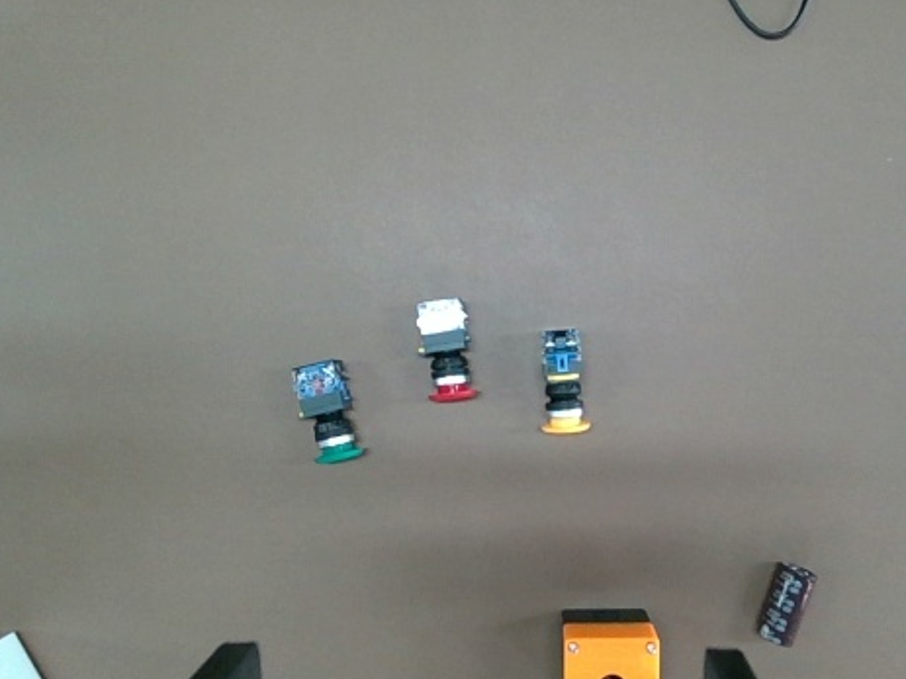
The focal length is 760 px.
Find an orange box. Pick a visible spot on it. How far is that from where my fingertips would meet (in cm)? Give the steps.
Where the fingertips would meet: at (489, 668), depth: about 16.4 cm
Orange box: at (609, 648), depth: about 57.1 cm
Forward = object depth - fingertip depth = 57.1 - 16.4 = 40.7 cm
Right of the fingertips: about 6.4 cm
Down from the fingertips: about 13.4 cm
Distance = sqrt(forward^2 + right^2 + down^2) = sqrt(40.7^2 + 6.4^2 + 13.4^2) = 43.3 cm
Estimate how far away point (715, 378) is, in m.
0.616
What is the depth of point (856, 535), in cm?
62.8
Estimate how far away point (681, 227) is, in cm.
60.5
